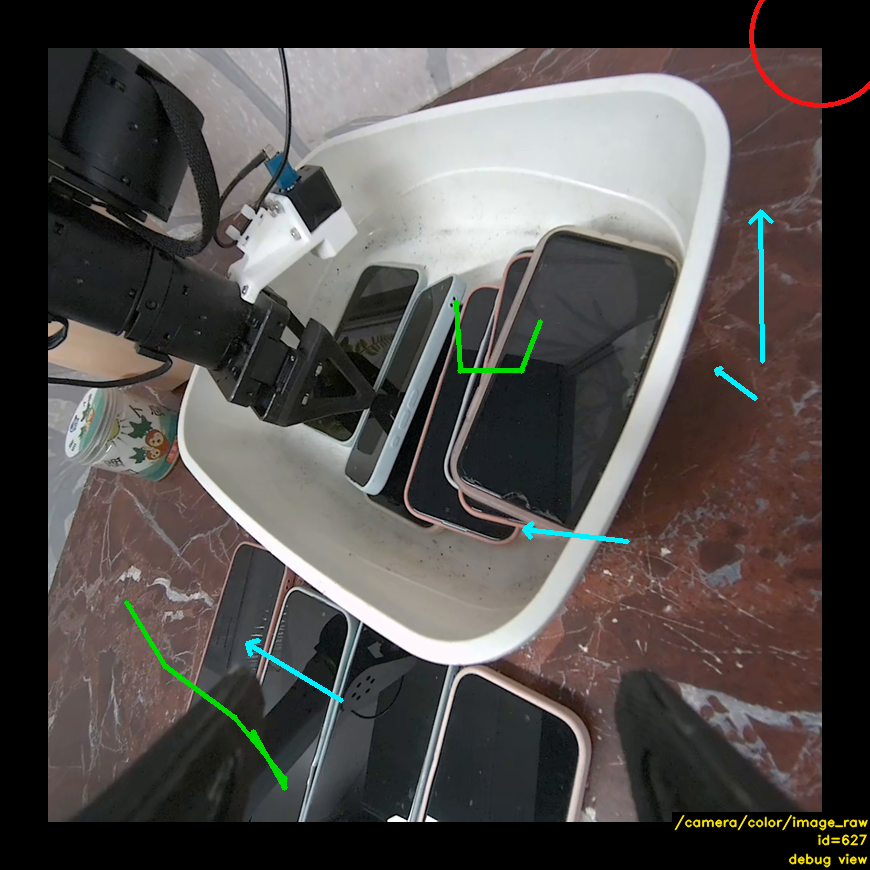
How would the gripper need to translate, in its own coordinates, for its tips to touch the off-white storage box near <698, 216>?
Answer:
10.4 cm right / 8.4 cm up / 13.3 cm forward
